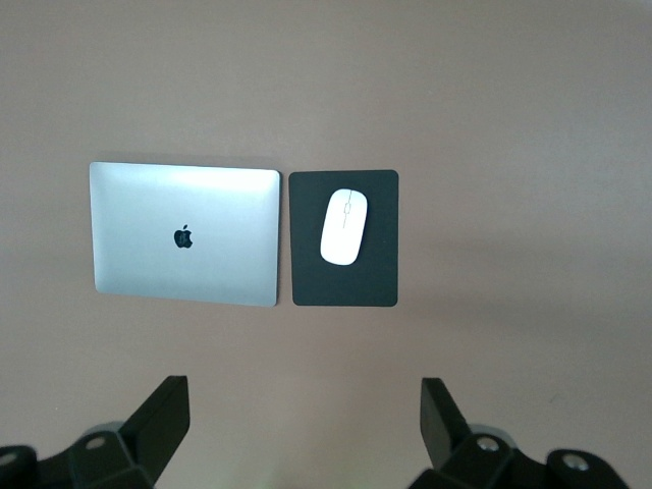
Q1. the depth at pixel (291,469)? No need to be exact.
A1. Roughly 0.67 metres from the viewpoint.

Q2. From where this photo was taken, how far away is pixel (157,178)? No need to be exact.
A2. 0.61 metres.

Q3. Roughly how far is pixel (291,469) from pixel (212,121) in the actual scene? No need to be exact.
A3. About 0.59 metres.

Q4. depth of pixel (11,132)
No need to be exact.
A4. That's 0.62 metres.

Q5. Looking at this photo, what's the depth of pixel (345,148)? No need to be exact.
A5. 0.58 metres.

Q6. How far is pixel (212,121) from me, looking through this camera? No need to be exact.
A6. Close to 0.59 metres.

